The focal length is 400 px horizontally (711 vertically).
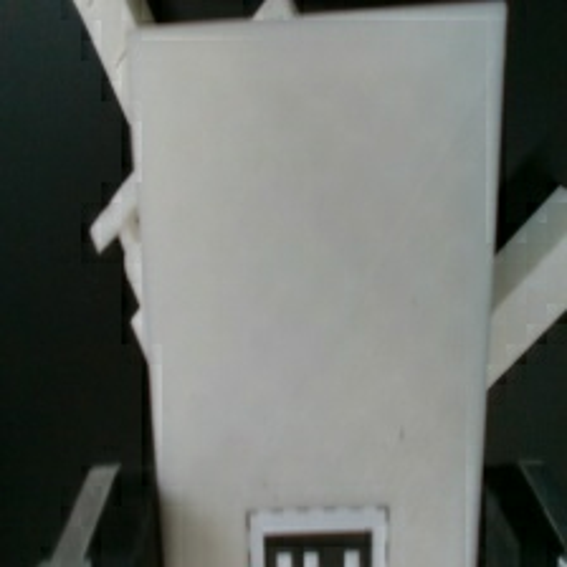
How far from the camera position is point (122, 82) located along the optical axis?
21.4cm

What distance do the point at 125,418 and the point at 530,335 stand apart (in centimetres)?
23.5

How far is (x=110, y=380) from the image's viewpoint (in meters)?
0.25

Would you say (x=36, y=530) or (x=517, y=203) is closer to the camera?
(x=517, y=203)

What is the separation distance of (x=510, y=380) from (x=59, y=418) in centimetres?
28.0

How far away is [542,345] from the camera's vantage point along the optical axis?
23.2cm

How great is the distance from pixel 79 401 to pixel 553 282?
10.76 inches

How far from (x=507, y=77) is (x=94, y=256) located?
0.24 metres

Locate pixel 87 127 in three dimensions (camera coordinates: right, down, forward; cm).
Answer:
(-11.4, -4.8, 22.9)

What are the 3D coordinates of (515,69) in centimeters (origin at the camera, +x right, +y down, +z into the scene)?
(12.0, -6.2, 21.1)

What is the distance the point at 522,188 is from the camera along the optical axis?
22.0cm

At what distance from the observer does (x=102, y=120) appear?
0.746ft

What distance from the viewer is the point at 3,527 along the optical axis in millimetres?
276

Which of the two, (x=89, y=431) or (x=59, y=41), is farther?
(x=89, y=431)

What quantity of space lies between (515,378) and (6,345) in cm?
31.3

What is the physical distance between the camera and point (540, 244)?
0.21 meters

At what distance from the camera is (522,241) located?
0.22 meters

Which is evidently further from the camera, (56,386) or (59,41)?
(56,386)

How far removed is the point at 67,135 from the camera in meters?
0.23

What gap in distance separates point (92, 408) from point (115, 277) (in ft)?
0.18

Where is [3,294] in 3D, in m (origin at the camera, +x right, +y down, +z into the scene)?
(-0.176, 0.006, 0.248)
